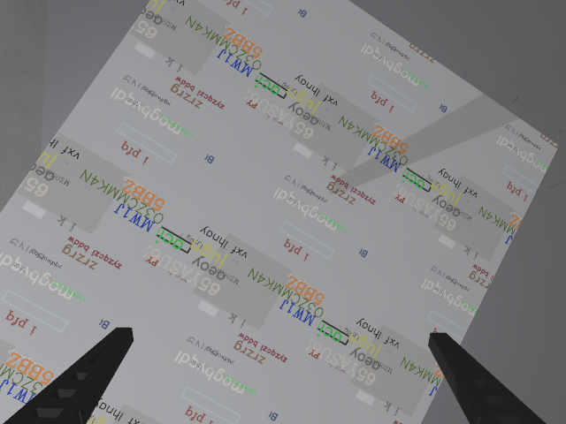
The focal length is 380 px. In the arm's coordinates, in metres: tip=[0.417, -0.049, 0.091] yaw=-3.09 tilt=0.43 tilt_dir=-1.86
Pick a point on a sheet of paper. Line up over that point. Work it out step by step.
Sheet of paper: pixel (262, 220)
Going straight down, the gripper lands at: (263, 304)
Gap right in the image ≈ -0.002 m
Gap up in the image ≈ 0.039 m
Image right, in the arm's axes = (cos(yaw), sin(yaw)) = (cos(-3.09), sin(-3.09)) = (-0.999, -0.052)
Image up, in the arm's axes = (-sin(yaw), cos(yaw)) = (0.052, -0.999)
Move = gap right × image right + gap up × image up = -0.002 × (-0.999, -0.052) + 0.039 × (0.052, -0.999) = (0.004, -0.039) m
Target = tip + move = (0.417, -0.049) + (0.004, -0.039) = (0.421, -0.088) m
Length of the move = √(0.004² + (-0.039)²) = 0.039 m
Lined up already (within 0.02 m)? 0.039 ≥ 0.02, so no
